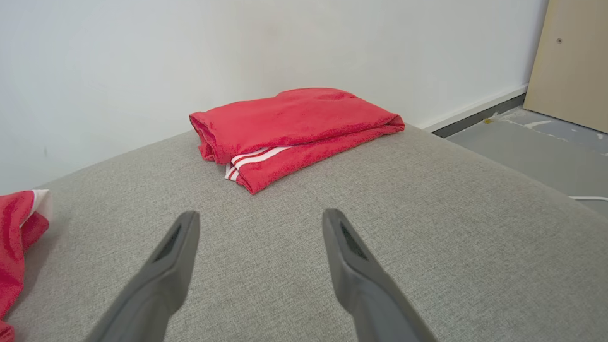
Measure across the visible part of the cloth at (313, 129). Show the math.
Real size ≈ 21.5 cm
Endpoints: (204, 158), (387, 111)
Apparent size = √((387 - 204)² + (158 - 111)²) = 189 px
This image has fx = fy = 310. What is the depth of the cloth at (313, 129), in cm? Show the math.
Depth = focal length × real size / apparent size = 310 × 21.5 / 189 = 35.3 cm
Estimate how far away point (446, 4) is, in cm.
71.4
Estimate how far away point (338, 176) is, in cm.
29.0
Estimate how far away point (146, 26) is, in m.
0.53
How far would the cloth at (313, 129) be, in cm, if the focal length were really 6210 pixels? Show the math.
Depth = focal length × real size / apparent size = 6210 × 21.5 / 189 = 706.4 cm
